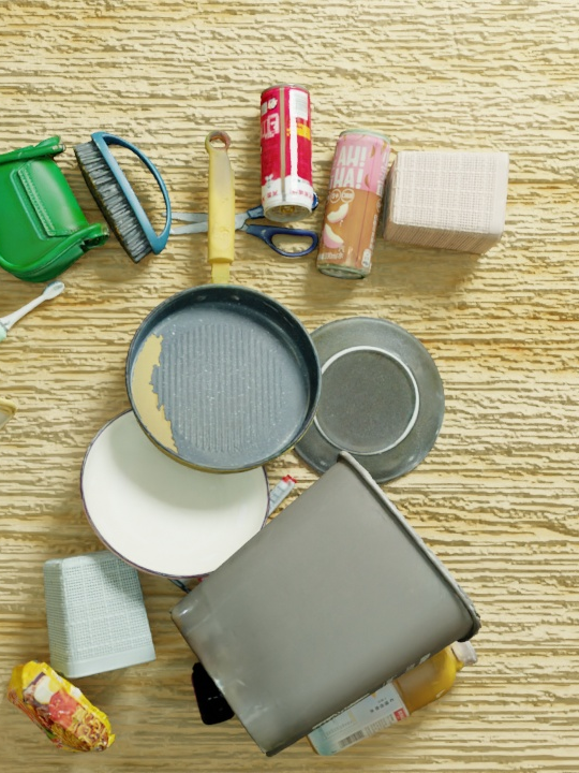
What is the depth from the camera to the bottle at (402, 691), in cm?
99.3
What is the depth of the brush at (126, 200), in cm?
102.5
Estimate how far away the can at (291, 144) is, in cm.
102.0
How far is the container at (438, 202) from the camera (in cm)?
101.2
